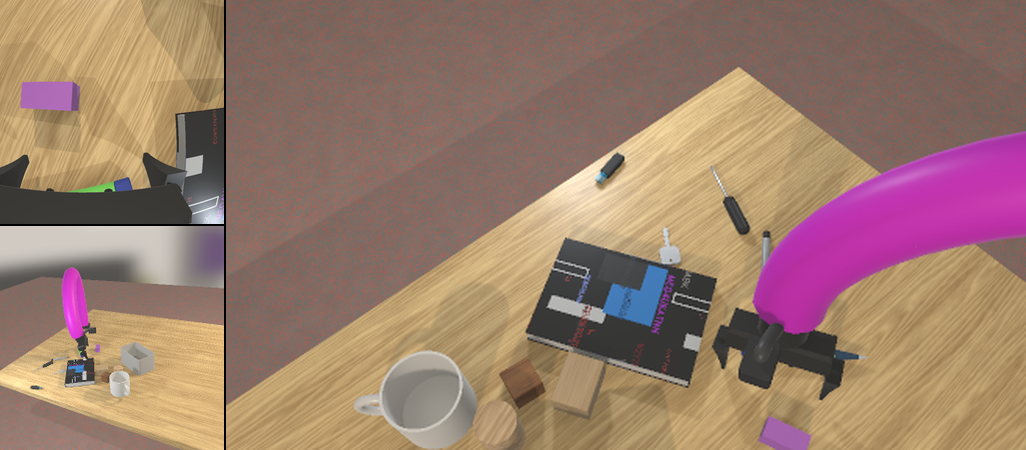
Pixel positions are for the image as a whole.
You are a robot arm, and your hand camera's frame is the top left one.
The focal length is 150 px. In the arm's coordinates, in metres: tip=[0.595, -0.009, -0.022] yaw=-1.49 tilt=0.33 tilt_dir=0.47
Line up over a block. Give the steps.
Block: pixel (50, 95)
Going straight down, the gripper lands at: (86, 156)
Offset right in the image ≈ -0.023 m
Offset up in the image ≈ 0.058 m
Image right, in the arm's axes = (cos(yaw), sin(yaw)) = (cos(-1.49), sin(-1.49)) = (0.081, -0.997)
Image up, in the arm's axes = (-sin(yaw), cos(yaw)) = (0.997, 0.081)
Move = offset right * image right + offset up * image up = -0.023 * (0.081, -0.997) + 0.058 * (0.997, 0.081) = (0.056, 0.028) m
New position = tip + move = (0.595, -0.009) + (0.056, 0.028) = (0.651, 0.019) m
Length of the move = sqrt(0.056^2 + 0.028^2) = 0.063 m
Already lined up (within 0.02 m)? 0.063 >= 0.02, so no
